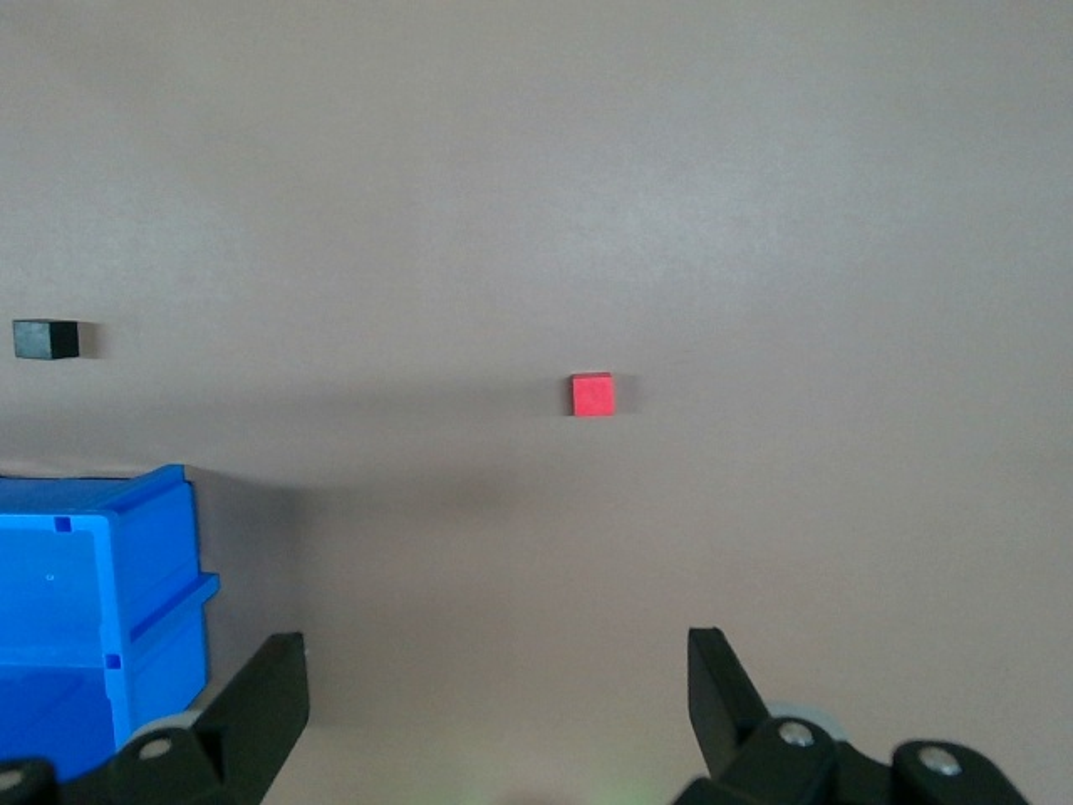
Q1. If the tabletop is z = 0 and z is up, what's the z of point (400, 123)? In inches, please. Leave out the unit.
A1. 0.0

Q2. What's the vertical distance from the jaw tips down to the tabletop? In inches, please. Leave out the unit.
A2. 18.0

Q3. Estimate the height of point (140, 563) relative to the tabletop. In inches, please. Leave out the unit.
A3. 4.0

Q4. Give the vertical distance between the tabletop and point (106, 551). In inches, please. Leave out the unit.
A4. 5.9

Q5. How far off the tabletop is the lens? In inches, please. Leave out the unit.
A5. 23.9

